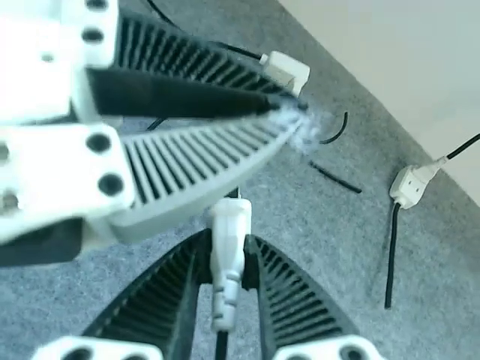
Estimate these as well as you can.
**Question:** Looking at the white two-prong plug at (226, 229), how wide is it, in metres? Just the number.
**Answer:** 0.011

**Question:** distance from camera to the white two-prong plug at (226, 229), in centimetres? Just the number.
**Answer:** 11.7

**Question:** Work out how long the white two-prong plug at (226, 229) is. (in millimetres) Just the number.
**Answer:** 43

